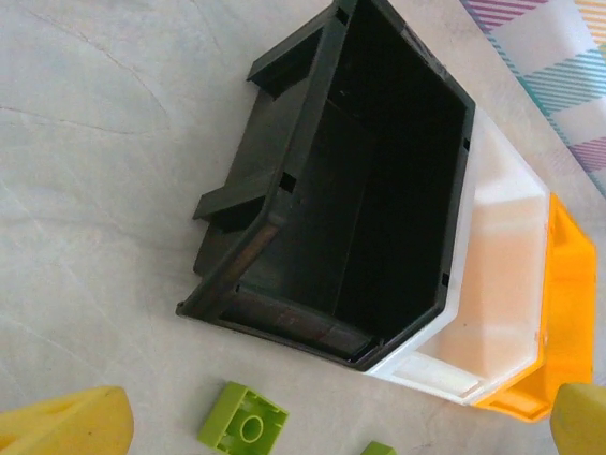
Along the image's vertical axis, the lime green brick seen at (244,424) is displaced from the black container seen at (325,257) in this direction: down.
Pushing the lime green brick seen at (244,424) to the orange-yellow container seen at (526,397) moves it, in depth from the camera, farther
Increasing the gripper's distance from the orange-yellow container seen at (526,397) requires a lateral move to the left.
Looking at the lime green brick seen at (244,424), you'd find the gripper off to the right in this shot.
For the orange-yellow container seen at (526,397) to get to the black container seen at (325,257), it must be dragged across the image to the left.
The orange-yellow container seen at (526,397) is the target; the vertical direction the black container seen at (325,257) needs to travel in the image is down.
